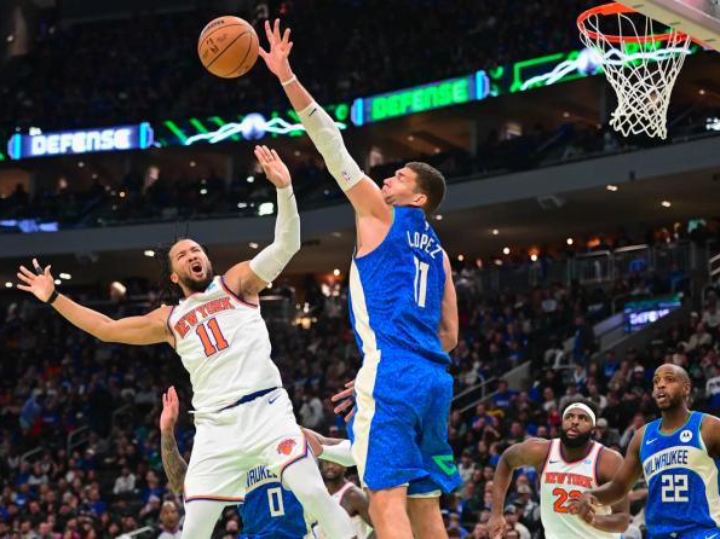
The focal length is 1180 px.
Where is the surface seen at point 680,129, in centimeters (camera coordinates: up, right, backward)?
(302, 693, -2547)

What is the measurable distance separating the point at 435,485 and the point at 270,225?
27.2 metres

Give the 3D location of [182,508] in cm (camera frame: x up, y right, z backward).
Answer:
(-370, -275, -1820)

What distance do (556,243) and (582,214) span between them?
4.81 meters

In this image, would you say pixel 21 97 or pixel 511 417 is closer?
pixel 511 417

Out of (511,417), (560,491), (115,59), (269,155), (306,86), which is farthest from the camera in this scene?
(115,59)

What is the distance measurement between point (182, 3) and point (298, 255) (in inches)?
515

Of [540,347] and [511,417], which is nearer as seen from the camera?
[511,417]

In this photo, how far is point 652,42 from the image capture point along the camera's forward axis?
10729 millimetres

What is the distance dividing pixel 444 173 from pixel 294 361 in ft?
20.2

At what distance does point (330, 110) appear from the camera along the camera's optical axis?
3381cm

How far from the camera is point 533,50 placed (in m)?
29.8

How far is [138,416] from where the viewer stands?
28590 mm

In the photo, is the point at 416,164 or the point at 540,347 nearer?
the point at 416,164

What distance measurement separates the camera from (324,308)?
32.2 meters

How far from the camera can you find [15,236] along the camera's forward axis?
34496mm

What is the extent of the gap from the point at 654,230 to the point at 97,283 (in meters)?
18.7

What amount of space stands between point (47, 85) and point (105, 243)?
9.72 meters

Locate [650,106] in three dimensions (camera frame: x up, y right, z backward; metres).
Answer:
(1.56, 2.79, -11.32)

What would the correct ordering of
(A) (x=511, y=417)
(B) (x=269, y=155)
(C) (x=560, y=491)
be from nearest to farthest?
(B) (x=269, y=155) < (C) (x=560, y=491) < (A) (x=511, y=417)

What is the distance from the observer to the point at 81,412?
29594 mm

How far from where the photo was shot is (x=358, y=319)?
5.81m

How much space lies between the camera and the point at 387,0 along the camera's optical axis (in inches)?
1470
